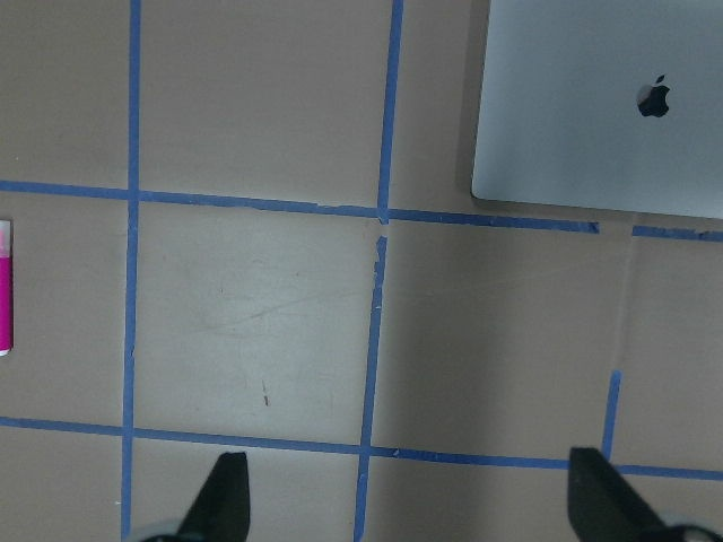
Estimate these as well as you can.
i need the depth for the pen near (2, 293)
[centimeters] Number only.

49.8

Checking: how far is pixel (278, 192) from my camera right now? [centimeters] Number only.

49.1

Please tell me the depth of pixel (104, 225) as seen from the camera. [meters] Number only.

0.498

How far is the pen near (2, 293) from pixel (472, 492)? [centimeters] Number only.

49.9

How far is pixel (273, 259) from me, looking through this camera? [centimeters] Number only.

50.0

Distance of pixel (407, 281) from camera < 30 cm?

No.

